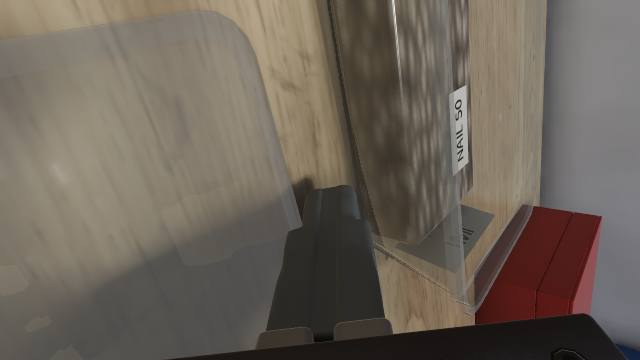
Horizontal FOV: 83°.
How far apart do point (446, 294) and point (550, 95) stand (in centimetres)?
33.4

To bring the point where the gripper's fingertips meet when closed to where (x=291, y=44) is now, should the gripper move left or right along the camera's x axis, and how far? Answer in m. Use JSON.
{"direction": "left", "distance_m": 0.018}

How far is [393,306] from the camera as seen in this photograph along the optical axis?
24.4 cm

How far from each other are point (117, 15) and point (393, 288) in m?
0.21

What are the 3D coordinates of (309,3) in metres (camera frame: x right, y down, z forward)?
(-0.005, -0.076, 0.154)

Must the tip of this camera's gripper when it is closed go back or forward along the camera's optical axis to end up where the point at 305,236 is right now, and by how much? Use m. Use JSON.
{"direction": "back", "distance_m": 0.038}

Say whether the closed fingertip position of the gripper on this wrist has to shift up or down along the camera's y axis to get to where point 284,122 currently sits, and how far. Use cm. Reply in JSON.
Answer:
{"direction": "up", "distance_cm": 4.0}

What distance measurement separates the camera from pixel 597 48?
42.7 centimetres

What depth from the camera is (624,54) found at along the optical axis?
41.3 cm

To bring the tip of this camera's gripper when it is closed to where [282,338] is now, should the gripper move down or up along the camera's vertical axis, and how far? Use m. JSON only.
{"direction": "down", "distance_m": 0.019}

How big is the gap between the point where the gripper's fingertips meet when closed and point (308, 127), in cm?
4.2

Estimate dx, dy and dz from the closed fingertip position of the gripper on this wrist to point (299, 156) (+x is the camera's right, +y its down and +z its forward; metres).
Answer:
(-0.016, -0.026, 0.009)

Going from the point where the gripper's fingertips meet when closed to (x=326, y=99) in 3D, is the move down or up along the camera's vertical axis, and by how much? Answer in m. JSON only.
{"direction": "up", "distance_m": 0.053}

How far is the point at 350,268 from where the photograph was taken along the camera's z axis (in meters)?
0.10

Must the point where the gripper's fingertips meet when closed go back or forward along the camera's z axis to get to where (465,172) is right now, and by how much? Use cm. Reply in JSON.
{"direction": "forward", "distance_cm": 6.4}

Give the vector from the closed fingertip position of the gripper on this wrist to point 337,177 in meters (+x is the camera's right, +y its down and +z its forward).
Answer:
(0.002, -0.016, 0.030)

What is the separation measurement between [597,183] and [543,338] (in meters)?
0.55

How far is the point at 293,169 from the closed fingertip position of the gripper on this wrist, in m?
0.03

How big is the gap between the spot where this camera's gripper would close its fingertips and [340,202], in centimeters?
2.3

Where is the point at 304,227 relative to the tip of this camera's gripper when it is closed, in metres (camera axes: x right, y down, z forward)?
(-0.012, 0.001, -0.033)
